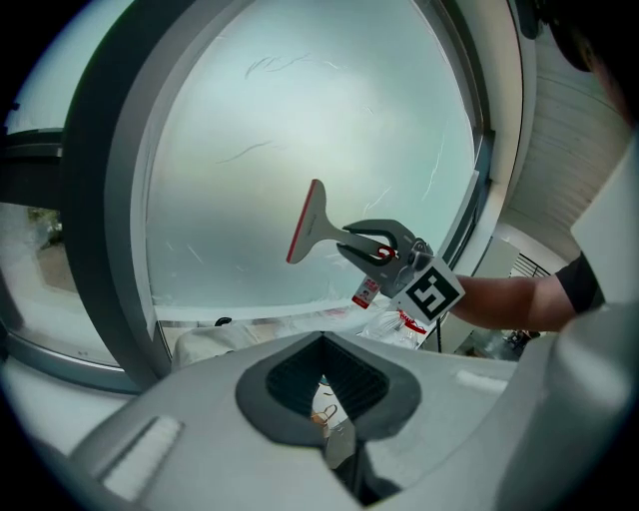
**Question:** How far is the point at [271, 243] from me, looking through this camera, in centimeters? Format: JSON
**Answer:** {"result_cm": 31.0}

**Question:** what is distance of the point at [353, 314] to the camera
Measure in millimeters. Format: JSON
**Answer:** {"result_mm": 952}

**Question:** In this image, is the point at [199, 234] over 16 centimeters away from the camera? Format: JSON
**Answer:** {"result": true}

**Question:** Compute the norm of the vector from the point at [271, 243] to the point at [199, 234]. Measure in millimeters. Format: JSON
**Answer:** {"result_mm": 140}

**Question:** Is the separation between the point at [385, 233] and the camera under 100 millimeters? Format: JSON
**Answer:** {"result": false}

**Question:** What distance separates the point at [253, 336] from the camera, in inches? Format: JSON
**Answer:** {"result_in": 13.3}

